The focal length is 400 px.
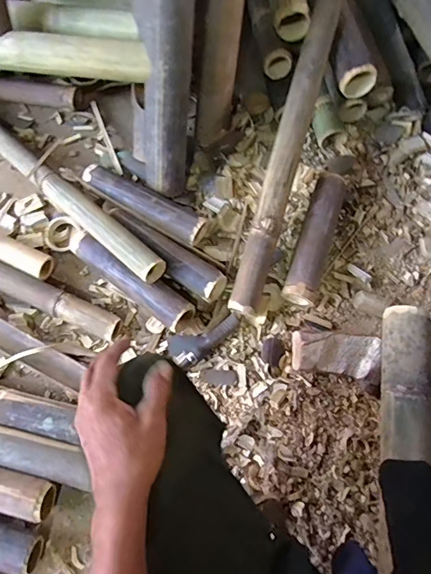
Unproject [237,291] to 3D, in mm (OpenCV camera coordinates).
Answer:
(36, 7, 697)

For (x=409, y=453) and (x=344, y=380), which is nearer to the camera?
(x=409, y=453)

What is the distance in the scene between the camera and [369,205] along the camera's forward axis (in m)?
0.815

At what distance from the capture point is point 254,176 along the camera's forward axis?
0.844 m

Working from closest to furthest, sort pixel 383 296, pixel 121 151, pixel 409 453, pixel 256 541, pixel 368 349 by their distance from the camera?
pixel 256 541 < pixel 409 453 < pixel 368 349 < pixel 383 296 < pixel 121 151

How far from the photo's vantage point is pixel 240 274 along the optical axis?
0.707m

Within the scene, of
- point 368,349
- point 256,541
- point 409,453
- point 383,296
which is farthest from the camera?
point 383,296

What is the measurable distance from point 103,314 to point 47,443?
0.711ft

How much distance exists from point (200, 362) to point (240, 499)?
0.930ft

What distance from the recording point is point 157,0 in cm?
58.4

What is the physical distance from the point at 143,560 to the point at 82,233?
555 millimetres

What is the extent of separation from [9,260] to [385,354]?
0.671 metres

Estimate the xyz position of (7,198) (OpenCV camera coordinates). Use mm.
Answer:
(-437, -186, 830)

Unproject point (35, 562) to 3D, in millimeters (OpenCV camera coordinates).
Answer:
(-257, 393, 585)

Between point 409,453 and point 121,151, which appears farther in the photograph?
point 121,151

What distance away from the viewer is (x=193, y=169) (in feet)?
2.766

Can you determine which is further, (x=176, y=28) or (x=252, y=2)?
(x=252, y=2)

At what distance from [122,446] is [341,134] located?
732mm

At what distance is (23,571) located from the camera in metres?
0.562

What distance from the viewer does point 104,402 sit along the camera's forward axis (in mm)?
382

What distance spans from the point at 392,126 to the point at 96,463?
0.860m

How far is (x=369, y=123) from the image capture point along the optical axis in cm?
88.1

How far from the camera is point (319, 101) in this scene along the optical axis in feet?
2.734
